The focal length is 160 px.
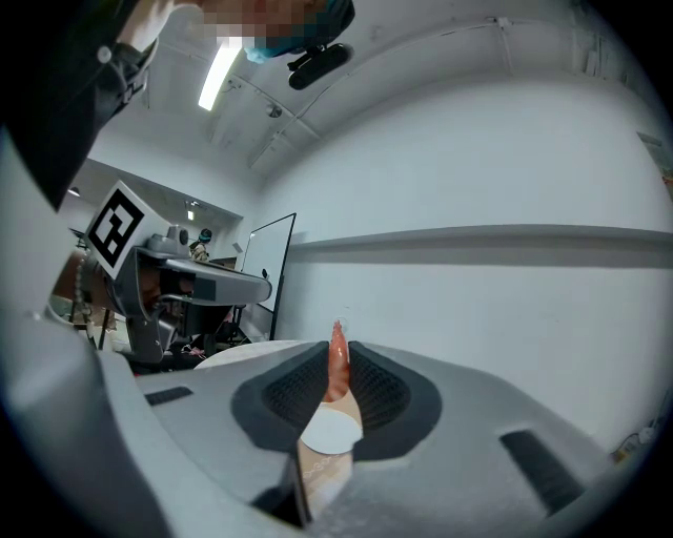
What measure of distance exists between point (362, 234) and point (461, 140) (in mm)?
848

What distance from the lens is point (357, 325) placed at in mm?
1034

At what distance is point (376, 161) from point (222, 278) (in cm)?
126.7

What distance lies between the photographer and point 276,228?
1.53 metres

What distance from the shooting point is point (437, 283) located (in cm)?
75.0

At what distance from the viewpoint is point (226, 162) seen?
2.33 meters

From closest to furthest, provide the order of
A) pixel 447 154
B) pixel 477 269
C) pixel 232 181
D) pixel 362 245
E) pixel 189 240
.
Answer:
pixel 477 269 → pixel 447 154 → pixel 362 245 → pixel 232 181 → pixel 189 240

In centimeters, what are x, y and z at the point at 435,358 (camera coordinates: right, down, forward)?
(50.1, 47.5, 65.9)

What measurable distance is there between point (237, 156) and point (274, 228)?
236.5 centimetres

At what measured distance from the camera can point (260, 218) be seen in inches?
98.93

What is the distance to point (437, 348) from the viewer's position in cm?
66.9

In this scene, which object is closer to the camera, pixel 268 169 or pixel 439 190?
pixel 439 190

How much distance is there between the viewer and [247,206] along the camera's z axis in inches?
108.05

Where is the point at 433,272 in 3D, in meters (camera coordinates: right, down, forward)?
(0.521, 0.040, 0.776)

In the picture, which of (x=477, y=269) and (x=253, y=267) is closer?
(x=477, y=269)

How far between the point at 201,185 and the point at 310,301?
2.83 meters

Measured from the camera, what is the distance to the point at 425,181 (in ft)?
2.50

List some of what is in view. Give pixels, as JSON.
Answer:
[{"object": "plate", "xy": [331, 430]}, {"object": "shrimp", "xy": [337, 363]}]
